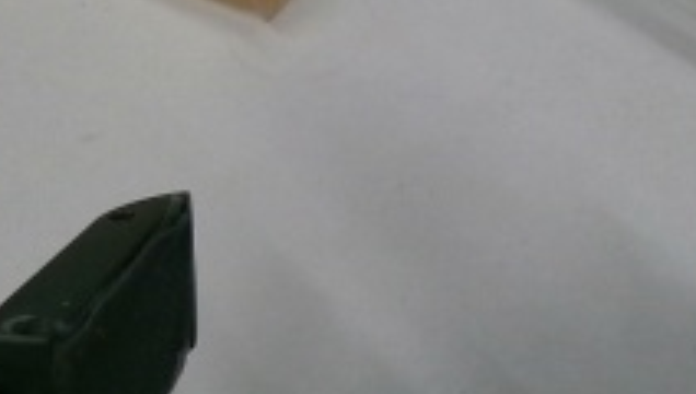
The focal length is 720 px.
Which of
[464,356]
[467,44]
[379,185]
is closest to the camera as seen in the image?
[464,356]

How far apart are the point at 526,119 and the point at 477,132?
0.042 ft

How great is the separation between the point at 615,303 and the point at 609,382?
0.017 metres

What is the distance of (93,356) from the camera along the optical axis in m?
0.067

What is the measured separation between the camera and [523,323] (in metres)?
0.137

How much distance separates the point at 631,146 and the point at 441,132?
0.143 feet

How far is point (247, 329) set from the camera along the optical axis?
5.46 inches

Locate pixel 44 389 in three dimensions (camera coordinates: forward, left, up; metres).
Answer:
(0.062, 0.026, -0.016)

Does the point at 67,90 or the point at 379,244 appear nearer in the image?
the point at 379,244

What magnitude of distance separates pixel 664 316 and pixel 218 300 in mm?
87

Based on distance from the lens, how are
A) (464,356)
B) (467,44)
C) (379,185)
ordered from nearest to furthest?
1. (464,356)
2. (379,185)
3. (467,44)

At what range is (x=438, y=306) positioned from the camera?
140mm

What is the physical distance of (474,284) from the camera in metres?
0.142

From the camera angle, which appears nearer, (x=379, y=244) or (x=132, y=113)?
(x=379, y=244)

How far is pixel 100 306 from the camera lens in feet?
0.223

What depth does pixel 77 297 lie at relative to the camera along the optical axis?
68mm

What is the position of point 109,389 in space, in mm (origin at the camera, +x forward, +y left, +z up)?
(70, 23, -18)

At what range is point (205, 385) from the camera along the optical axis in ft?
0.435

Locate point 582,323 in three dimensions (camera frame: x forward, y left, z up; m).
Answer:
(0.136, -0.045, -0.024)

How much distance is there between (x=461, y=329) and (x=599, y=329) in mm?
26

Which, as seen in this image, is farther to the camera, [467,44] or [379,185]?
[467,44]

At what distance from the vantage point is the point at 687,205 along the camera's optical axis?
0.494ft

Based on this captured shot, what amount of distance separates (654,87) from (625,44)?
0.015 meters
